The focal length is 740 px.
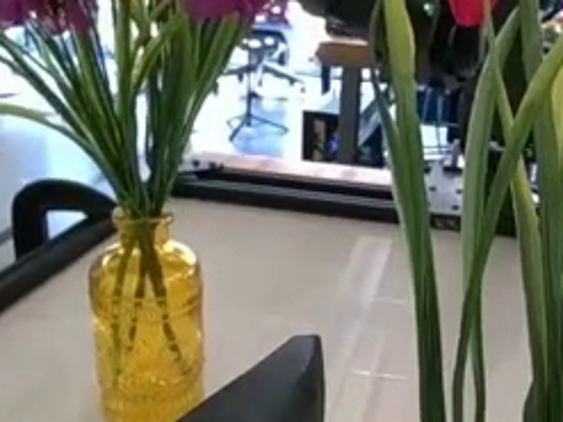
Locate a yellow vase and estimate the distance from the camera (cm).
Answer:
[144, 315], 43.1 cm

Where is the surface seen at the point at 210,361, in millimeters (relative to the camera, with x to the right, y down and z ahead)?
(-47, 105, 518)

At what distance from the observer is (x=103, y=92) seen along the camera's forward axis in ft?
1.189

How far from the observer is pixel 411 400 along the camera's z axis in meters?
0.475

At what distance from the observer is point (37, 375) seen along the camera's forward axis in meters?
0.505

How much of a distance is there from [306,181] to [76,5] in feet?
1.727

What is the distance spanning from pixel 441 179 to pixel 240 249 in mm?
259

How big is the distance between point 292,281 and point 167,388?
0.687 ft

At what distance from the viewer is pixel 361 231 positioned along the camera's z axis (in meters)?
0.746

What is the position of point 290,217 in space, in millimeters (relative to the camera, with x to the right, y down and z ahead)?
(12, 8, 777)

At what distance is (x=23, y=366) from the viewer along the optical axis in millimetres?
514

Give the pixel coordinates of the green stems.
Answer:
(545, 302)

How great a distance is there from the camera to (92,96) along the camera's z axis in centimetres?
36.2

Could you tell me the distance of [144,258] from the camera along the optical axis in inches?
16.63

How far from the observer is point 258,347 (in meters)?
0.535

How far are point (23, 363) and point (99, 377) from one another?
0.305 feet
